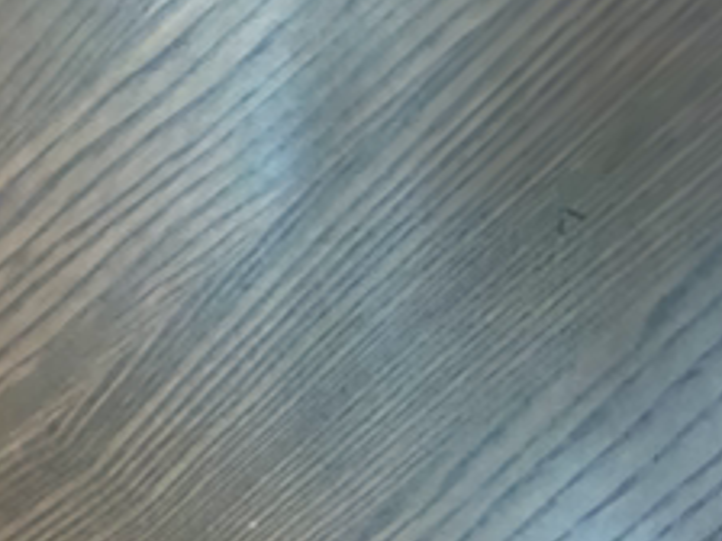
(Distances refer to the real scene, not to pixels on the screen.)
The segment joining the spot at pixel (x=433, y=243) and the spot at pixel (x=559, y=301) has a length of 4.1 cm.
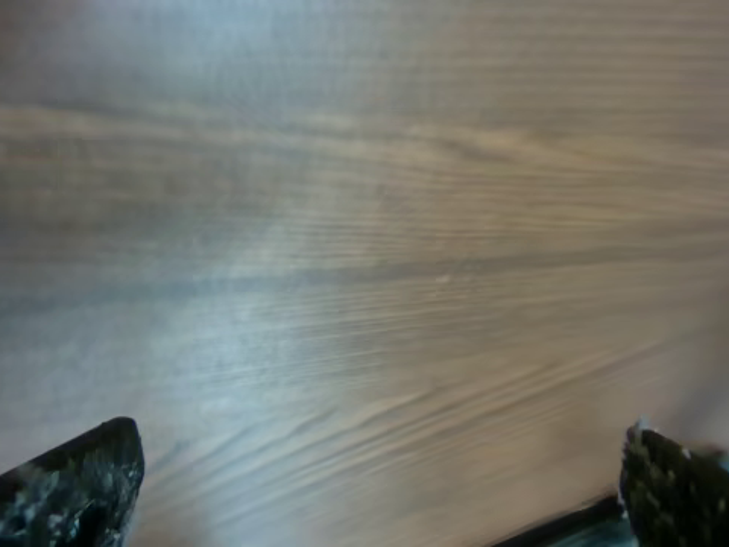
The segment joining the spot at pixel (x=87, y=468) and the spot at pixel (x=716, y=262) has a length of 47.4 cm.
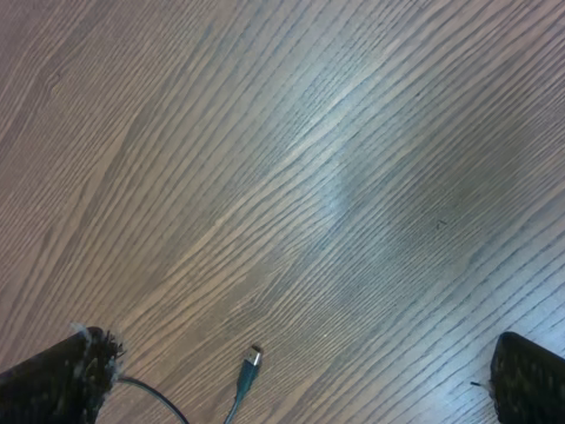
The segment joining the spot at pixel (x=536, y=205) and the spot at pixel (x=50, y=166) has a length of 44.2 cm.
